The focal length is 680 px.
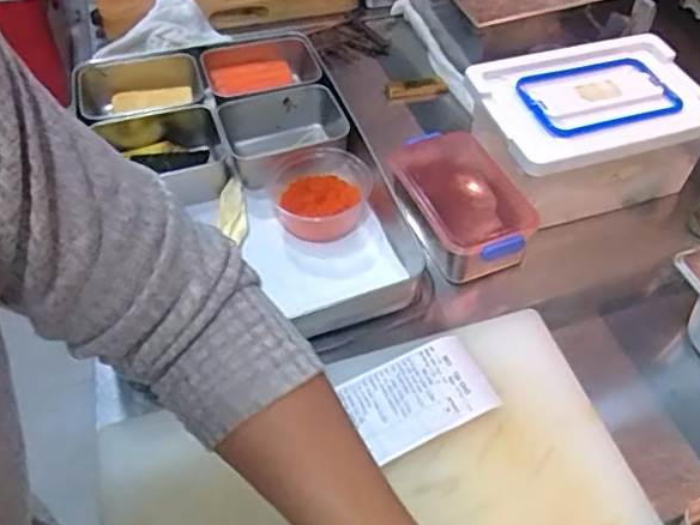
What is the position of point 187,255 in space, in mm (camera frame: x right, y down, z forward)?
(-87, -4, 375)

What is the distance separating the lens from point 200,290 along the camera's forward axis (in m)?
0.377

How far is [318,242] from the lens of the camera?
0.712 metres

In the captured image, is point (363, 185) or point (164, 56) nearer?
point (363, 185)

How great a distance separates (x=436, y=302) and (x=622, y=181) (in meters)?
0.249

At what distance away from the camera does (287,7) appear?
0.995m

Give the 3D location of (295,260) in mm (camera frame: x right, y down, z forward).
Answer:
(-55, -3, 711)

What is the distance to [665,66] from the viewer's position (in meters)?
0.756

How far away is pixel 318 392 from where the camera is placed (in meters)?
0.395

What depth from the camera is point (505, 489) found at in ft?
1.778

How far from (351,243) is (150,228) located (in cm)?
37.7

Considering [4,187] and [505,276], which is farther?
[505,276]

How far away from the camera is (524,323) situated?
636 mm

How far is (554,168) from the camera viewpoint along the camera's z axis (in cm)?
65.7

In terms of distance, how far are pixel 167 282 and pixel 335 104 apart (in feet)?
1.558

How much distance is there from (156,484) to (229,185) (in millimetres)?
321

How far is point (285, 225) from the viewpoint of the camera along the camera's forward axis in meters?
0.714

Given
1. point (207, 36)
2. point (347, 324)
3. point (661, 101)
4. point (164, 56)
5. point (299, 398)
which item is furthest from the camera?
point (207, 36)

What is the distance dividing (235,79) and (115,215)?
0.567m

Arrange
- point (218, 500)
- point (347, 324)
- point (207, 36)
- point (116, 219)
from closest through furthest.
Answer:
point (116, 219), point (218, 500), point (347, 324), point (207, 36)

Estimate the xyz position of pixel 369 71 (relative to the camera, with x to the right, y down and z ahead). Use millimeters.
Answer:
(27, -267, 926)

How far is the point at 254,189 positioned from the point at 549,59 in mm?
364
